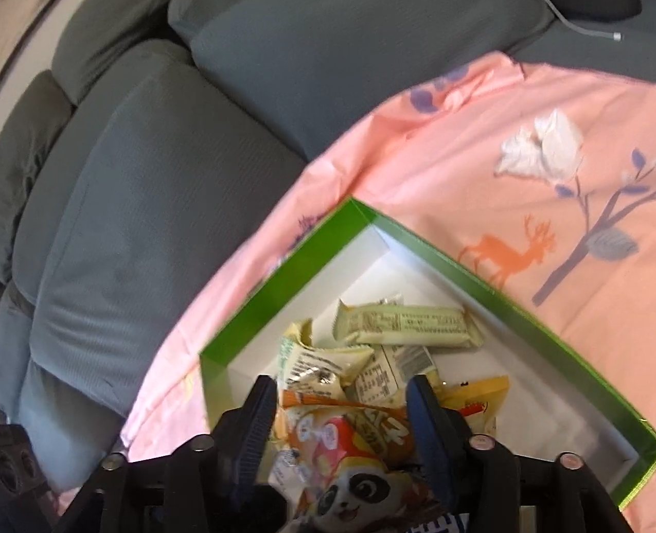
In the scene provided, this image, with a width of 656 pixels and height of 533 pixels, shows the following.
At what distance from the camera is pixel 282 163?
47.1 cm

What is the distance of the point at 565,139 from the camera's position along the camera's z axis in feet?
0.657

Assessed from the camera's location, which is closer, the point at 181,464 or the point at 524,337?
the point at 181,464

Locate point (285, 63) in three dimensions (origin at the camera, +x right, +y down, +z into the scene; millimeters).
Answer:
(-63, -291, 383)

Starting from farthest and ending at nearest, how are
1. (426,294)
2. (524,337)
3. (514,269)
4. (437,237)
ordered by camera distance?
(437,237)
(426,294)
(514,269)
(524,337)

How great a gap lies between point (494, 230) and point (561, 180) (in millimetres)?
79

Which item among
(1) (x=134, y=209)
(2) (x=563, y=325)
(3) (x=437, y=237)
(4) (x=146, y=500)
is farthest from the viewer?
(1) (x=134, y=209)

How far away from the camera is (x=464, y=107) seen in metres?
0.365

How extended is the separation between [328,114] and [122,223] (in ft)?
1.136

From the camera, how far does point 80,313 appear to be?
439 mm

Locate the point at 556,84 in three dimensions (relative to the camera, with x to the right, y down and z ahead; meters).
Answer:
(0.277, -0.239, 0.271)

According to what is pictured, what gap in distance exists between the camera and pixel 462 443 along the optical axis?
0.235ft

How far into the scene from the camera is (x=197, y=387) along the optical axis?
41.2 cm

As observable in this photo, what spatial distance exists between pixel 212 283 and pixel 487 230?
1.236 feet

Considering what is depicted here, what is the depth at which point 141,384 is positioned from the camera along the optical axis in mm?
502

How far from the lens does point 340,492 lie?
3.68 inches

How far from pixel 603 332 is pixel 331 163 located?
343 mm

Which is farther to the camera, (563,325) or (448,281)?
(448,281)

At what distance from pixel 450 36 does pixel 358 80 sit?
17.8 centimetres

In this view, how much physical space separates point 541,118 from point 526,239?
128mm

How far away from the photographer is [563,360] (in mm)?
105

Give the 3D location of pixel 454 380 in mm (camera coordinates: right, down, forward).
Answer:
(83, 74, 187)

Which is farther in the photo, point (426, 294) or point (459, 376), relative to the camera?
point (426, 294)
